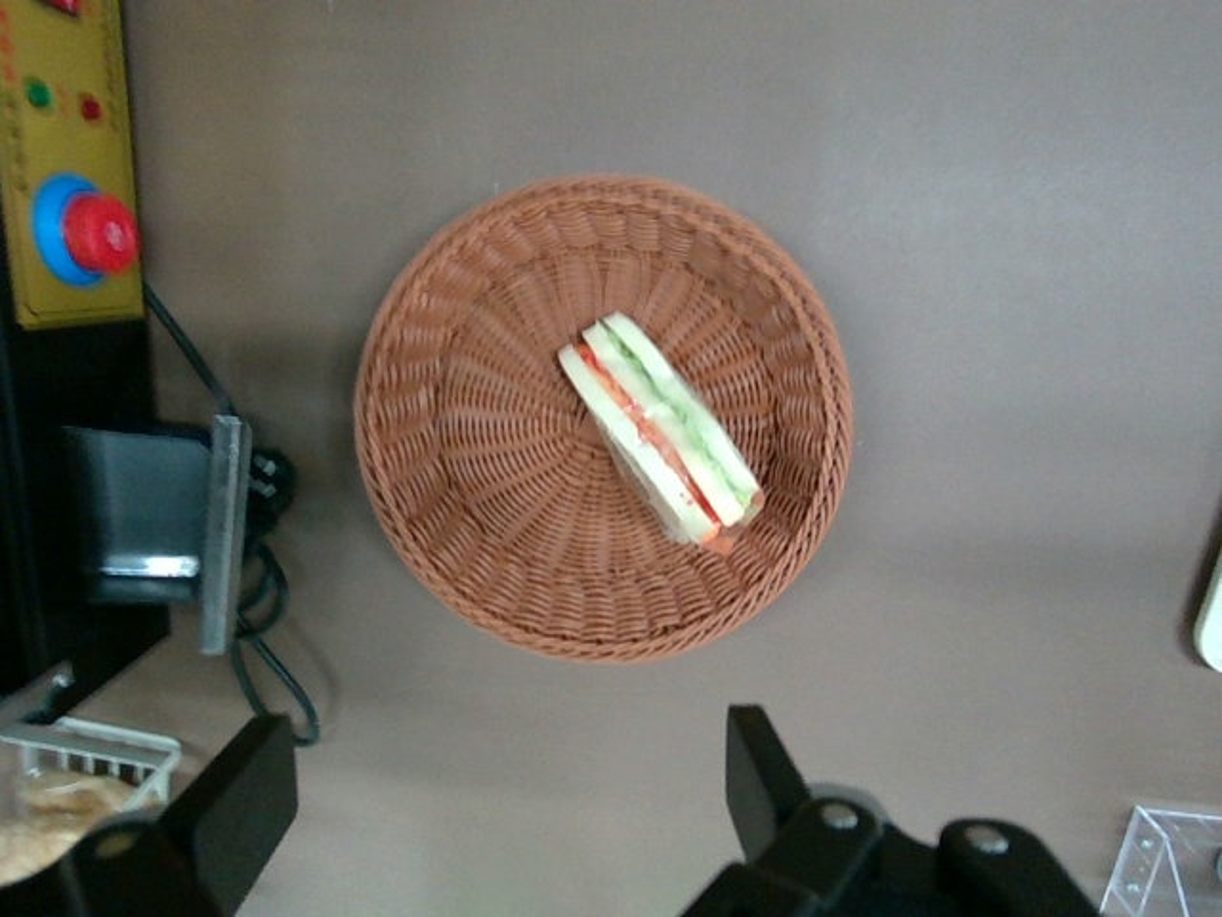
- Would the round reddish-brown wicker basket go between two walls 73 cm apart? Yes or no?
- Yes
- which of the round reddish-brown wicker basket and the red stop button does the camera see from farther away
- The round reddish-brown wicker basket is further.
- What is the depth value of the sandwich, in centimeters? Round it.
- Maybe 39 cm.
